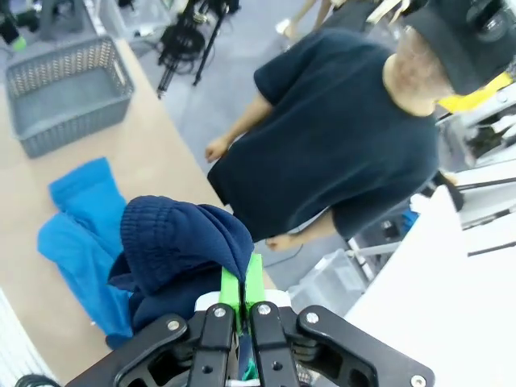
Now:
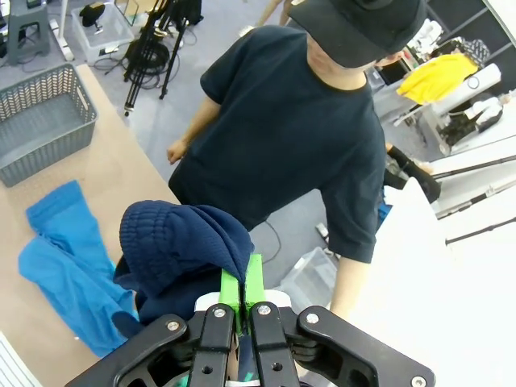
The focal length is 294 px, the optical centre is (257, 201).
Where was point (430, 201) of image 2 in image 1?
[456, 212]
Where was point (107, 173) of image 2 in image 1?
[140, 153]
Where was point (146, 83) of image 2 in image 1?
[180, 68]
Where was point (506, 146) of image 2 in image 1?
out of view
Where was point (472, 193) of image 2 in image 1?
[495, 207]
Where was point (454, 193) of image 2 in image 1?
[477, 206]
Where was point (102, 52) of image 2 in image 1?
[137, 34]
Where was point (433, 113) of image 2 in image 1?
[461, 123]
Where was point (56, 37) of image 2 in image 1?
[90, 16]
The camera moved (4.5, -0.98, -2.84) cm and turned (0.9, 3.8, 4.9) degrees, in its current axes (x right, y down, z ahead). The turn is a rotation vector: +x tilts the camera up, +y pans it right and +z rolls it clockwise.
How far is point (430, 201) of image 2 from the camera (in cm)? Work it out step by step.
Same point in image 1: (456, 212)
Lens distortion: too large to triangulate
Estimated depth ≈ 261.6 cm
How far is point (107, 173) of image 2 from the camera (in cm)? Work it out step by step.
Same point in image 1: (140, 153)
Lens distortion: too large to triangulate
Estimated depth ≈ 70.6 cm
